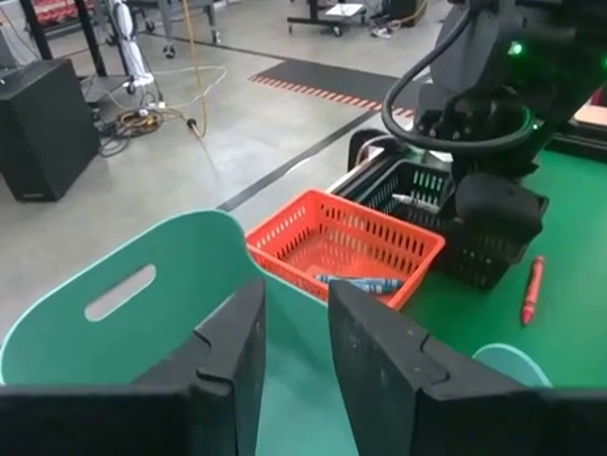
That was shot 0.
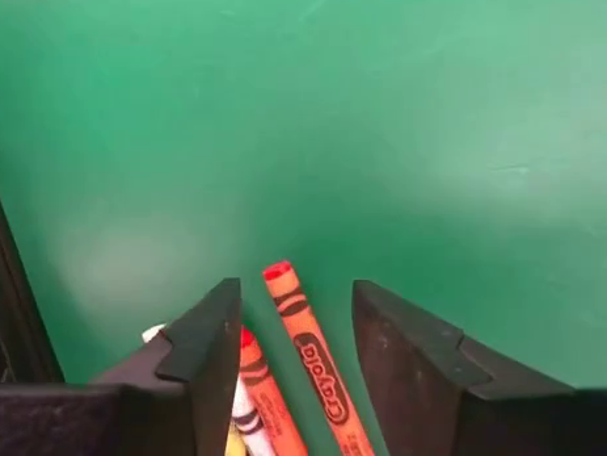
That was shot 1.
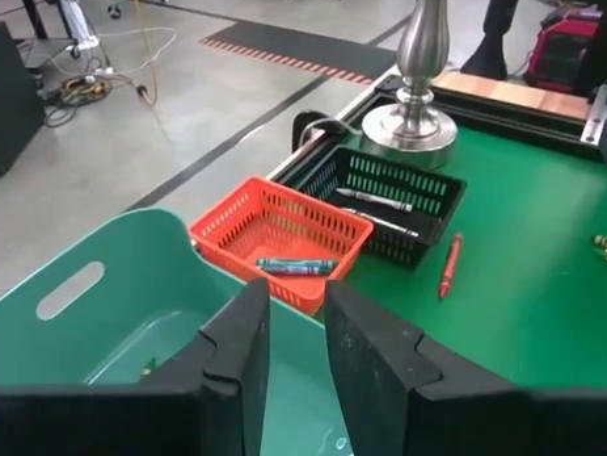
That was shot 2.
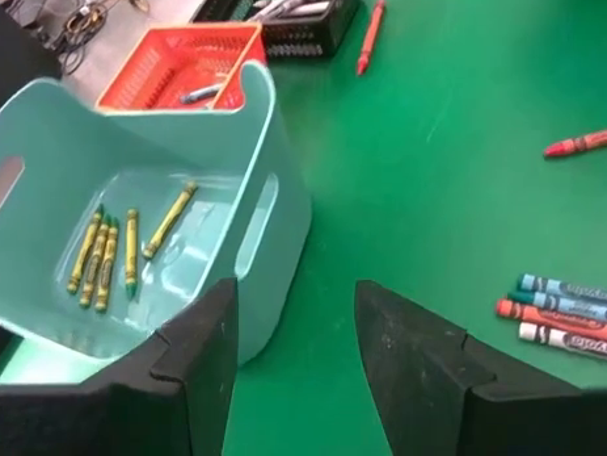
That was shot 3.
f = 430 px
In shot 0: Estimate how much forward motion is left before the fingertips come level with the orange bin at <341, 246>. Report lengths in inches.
about 12.8 inches
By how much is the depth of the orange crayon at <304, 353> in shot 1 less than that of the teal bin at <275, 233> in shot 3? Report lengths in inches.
5.4 inches
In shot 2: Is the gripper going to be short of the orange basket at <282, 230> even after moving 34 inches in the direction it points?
no
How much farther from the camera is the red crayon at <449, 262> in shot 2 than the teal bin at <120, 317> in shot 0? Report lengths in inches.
4.7 inches
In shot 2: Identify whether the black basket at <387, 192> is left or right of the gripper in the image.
right
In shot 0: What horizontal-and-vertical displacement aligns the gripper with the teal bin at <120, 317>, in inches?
4.5 inches left and 4.6 inches down
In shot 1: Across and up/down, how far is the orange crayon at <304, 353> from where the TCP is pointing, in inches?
0.1 inches right and 0.7 inches down
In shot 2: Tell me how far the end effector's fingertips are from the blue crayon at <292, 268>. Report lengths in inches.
about 13.0 inches
